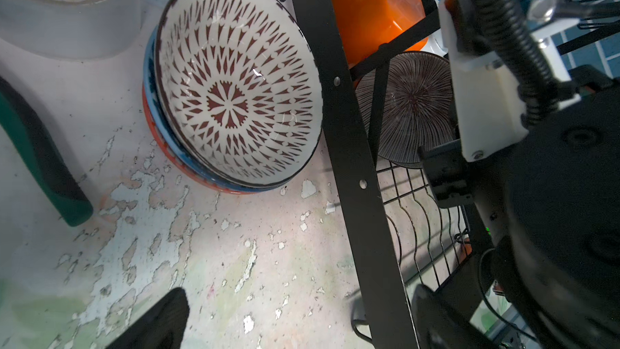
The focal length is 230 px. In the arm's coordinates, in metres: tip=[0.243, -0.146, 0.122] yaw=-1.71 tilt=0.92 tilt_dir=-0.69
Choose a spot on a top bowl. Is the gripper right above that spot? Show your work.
Top bowl: at (239, 81)
Where the gripper would land: (214, 266)
Error right in the image ≈ -0.007 m (as if seen from straight overhead; perspective puts the point's pixel right of the landing spot)
Error up in the image ≈ 0.130 m
Image right, in the arm's axes = (cos(yaw), sin(yaw)) = (cos(-1.71), sin(-1.71)) = (-0.139, -0.990)
Image up, in the arm's axes = (-sin(yaw), cos(yaw)) = (0.990, -0.139)
Move = error right × image right + error up × image up = -0.007 × (-0.139, -0.990) + 0.130 × (0.990, -0.139) = (0.130, -0.011) m
New position = tip + move = (0.243, -0.146) + (0.130, -0.011) = (0.373, -0.157) m
Length of the move = √(0.130² + (-0.011)²) = 0.130 m
Lined up (within 0.02 m)? 0.130 ≥ 0.02, so no
